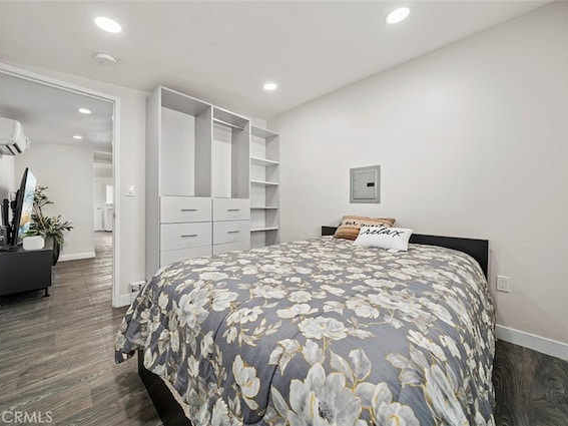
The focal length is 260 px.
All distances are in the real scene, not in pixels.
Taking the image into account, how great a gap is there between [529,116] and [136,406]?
3.09m

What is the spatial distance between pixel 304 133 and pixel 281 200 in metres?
0.98

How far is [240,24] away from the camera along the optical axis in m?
1.89

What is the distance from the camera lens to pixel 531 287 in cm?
189

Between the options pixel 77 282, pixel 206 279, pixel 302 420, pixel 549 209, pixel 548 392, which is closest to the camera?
pixel 302 420

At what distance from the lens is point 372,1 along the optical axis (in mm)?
1696

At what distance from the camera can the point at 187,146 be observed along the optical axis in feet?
10.5

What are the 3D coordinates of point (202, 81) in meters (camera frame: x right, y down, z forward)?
(-0.86, -1.39, 2.72)

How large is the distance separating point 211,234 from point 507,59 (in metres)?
3.03

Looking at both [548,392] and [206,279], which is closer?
[206,279]

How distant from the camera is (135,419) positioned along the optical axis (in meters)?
1.26

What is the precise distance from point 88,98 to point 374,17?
3077mm

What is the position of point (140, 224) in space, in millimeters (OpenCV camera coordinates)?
(-1589, 122, 2832)

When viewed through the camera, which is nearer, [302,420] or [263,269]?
[302,420]

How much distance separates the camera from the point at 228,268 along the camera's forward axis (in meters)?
1.37

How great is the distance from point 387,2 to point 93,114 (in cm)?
384

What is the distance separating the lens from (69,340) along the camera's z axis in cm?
199

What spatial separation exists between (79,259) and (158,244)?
385 centimetres

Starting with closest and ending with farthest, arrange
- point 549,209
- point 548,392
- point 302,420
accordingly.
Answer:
point 302,420 → point 548,392 → point 549,209

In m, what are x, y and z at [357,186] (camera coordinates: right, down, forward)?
(0.80, -0.29, 2.84)

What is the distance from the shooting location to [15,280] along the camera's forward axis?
9.01 ft

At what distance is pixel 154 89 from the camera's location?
2777 millimetres
